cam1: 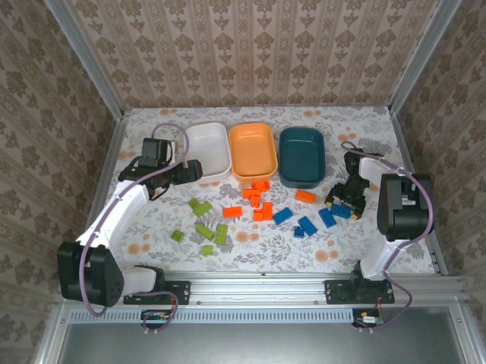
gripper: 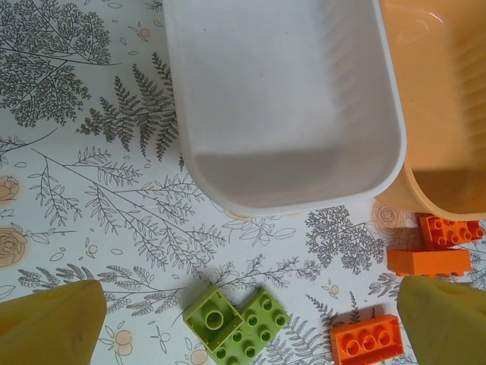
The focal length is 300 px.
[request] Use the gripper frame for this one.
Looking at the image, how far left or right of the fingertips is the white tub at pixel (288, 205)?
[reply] 0.025 m right.
